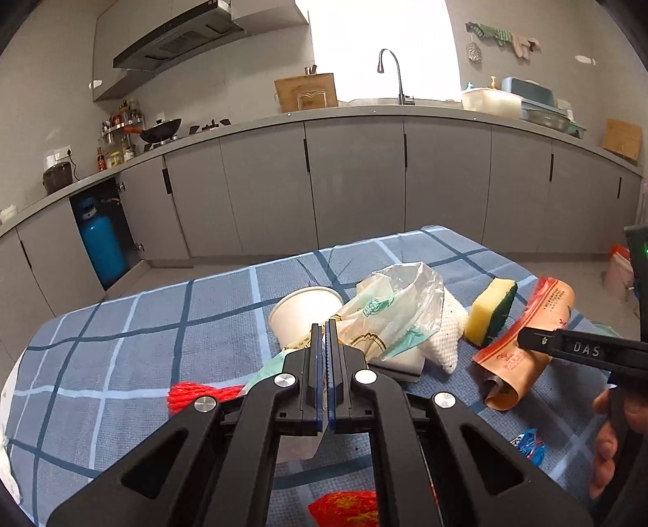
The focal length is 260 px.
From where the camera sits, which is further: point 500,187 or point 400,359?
point 500,187

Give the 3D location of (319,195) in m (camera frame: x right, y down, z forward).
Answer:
(-0.021, -0.312, 1.146)

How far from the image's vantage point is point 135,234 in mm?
1407

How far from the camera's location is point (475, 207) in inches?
41.34

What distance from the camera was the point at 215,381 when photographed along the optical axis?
0.212 metres

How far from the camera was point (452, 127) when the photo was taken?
0.888 meters

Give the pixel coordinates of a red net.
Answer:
(186, 394)

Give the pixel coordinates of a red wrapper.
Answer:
(347, 507)

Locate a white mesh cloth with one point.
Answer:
(442, 337)

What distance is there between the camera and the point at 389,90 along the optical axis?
4.201 feet

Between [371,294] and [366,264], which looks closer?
[371,294]

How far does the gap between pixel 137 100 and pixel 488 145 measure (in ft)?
8.373

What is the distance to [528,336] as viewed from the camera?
0.158 meters

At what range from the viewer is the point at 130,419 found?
16.0 cm

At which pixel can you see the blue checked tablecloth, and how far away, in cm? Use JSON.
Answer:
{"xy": [136, 358], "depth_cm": 23.2}

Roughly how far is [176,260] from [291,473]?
1647 millimetres

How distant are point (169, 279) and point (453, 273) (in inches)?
63.09

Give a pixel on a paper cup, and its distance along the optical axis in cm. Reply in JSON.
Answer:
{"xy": [305, 312], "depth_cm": 20.0}

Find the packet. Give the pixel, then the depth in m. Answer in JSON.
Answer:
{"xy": [525, 354], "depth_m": 0.153}

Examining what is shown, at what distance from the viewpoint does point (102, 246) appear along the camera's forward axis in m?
1.185

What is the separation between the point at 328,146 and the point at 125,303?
966 millimetres

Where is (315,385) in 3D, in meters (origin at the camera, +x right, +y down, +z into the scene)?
(-0.003, 0.039, 0.076)

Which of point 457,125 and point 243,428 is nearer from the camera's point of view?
point 243,428
